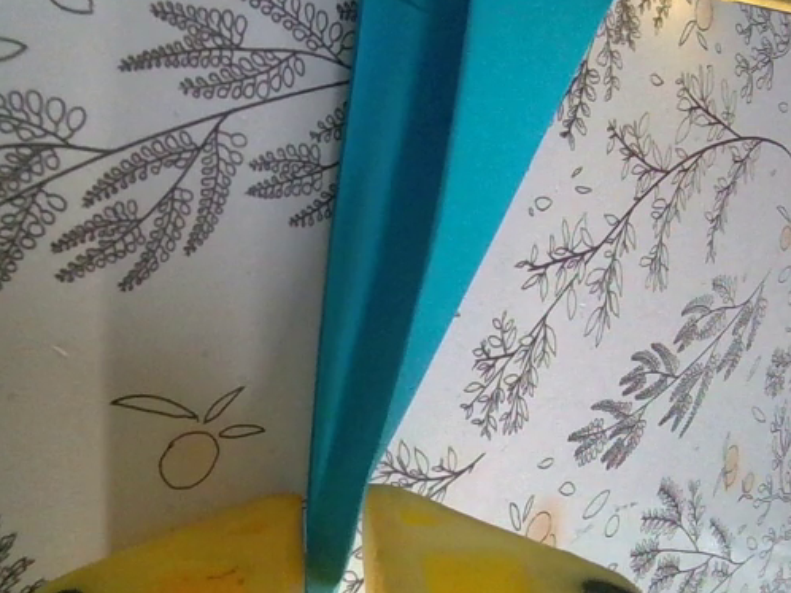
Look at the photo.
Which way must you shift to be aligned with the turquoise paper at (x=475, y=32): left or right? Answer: Right
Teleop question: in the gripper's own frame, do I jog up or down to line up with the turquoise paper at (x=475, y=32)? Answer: Up
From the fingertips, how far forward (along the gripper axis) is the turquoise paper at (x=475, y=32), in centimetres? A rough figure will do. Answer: 3 cm
